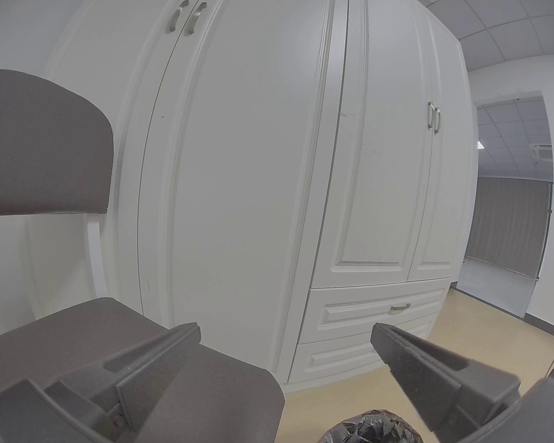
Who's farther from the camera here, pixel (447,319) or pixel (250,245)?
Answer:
pixel (447,319)
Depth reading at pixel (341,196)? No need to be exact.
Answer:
about 44 cm
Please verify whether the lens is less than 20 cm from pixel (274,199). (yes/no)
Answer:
no
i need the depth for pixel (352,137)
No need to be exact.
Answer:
about 43 cm
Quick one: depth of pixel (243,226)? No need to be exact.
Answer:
about 39 cm
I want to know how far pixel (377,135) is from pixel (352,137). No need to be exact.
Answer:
about 9 cm
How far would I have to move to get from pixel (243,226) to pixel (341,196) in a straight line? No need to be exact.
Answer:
about 24 cm
